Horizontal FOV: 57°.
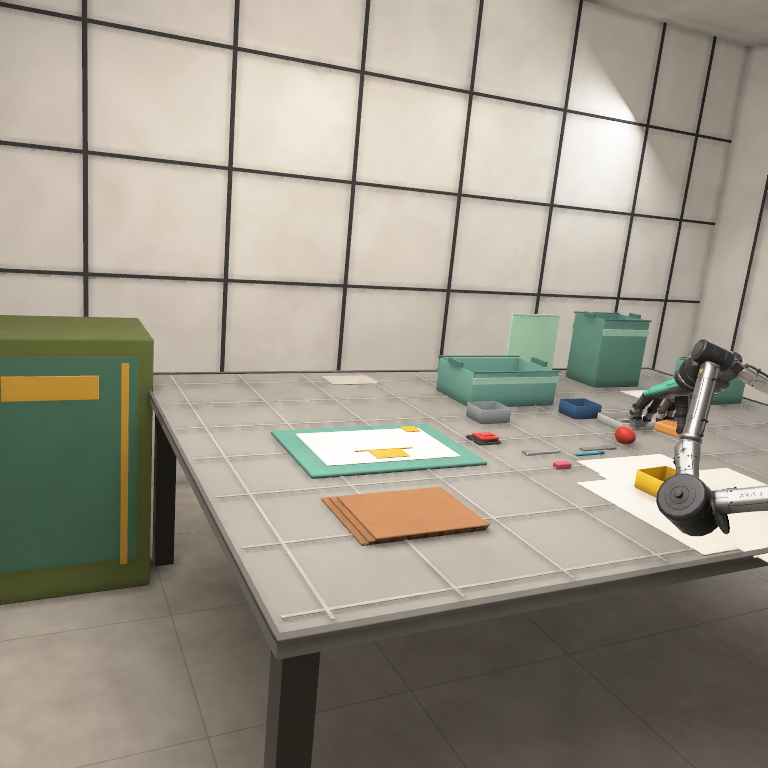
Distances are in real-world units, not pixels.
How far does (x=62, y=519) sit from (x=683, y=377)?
1.96 meters

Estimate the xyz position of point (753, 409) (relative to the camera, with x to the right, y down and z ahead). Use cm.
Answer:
(154.1, 10.6, 296.0)

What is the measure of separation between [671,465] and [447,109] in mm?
2233

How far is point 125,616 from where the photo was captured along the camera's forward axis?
2.35 m

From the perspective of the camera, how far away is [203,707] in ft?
6.46

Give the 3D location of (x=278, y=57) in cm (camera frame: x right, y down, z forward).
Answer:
(-46.7, -144.6, 314.3)

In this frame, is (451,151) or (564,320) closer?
(451,151)

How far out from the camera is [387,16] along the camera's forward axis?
10.870ft

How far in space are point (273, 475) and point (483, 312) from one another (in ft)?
7.98

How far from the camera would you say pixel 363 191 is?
3480 millimetres

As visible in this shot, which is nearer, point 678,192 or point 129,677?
point 129,677

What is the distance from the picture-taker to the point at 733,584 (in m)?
2.98

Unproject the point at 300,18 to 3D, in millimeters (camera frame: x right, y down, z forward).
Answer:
(-371, -1623, 3152)

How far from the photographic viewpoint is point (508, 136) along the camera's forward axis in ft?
12.28

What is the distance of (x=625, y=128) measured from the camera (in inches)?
159.36

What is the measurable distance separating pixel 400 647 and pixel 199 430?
3.210 feet

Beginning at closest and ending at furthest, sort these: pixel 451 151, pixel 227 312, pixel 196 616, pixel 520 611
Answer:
pixel 520 611, pixel 196 616, pixel 227 312, pixel 451 151

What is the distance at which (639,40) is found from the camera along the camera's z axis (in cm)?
393.8

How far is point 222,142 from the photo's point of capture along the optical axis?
314.5 centimetres

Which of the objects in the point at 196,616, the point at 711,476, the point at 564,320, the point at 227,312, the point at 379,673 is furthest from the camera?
the point at 564,320

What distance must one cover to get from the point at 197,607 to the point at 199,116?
2037 mm

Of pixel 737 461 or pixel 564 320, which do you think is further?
pixel 564 320

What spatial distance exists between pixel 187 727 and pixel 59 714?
343 millimetres
